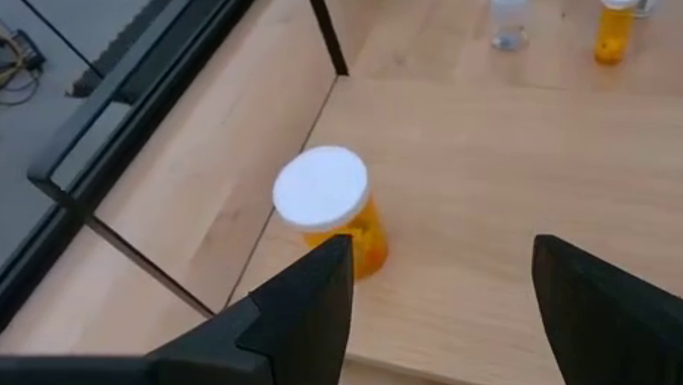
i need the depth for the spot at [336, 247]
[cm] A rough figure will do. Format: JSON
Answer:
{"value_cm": 10}
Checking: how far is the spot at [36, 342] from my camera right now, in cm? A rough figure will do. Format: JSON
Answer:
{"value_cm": 36}
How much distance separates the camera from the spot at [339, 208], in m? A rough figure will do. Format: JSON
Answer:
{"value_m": 0.22}
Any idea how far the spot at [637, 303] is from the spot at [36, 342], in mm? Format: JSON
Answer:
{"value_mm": 399}
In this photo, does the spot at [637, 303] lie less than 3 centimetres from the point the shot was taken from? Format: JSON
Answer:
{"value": false}
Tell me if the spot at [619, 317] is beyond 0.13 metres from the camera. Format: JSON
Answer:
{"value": false}
